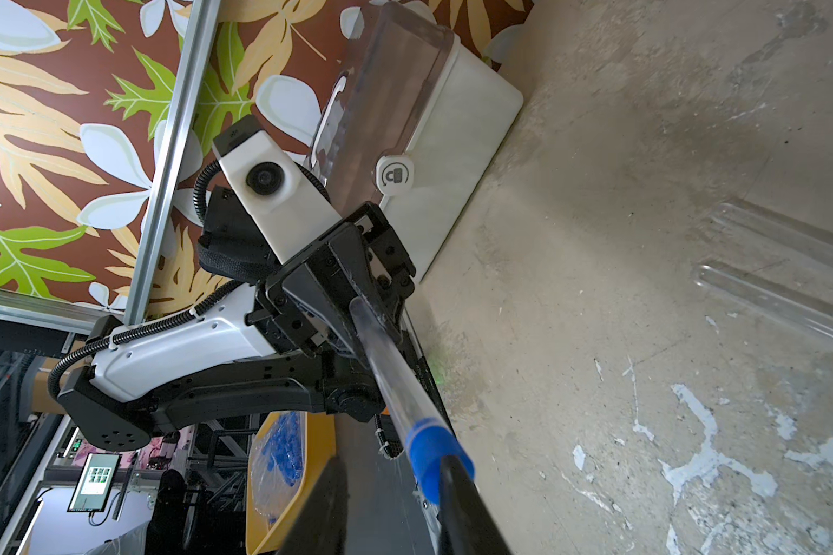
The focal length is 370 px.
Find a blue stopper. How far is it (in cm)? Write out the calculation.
Location: (432, 444)
Edges: (415, 476), (460, 446)
Apparent span = sqrt((460 - 415)^2 + (476 - 446)^2) = 54 px
Physical span: about 1.5 cm
Depth = focal length * physical span / apparent span = 370 * 1.5 / 54 = 10.3 cm
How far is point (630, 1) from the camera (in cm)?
38.6
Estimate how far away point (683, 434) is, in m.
0.255
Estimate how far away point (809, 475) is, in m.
0.202
